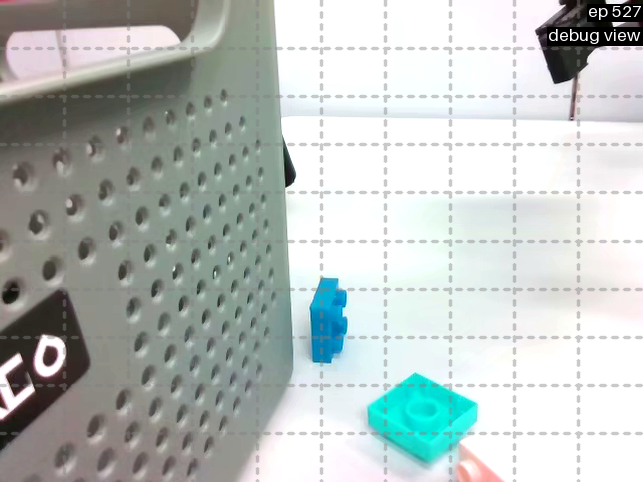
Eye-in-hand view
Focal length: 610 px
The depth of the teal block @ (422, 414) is 24 cm.
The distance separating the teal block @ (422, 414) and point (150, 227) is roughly 14 cm.
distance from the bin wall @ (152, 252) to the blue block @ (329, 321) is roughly 15 cm
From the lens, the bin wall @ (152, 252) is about 16 cm away.
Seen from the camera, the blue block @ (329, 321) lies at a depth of 29 cm.
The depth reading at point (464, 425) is 24 cm.
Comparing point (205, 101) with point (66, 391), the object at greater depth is point (205, 101).
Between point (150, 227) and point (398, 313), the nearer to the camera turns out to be point (150, 227).
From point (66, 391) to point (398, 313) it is 23 cm.
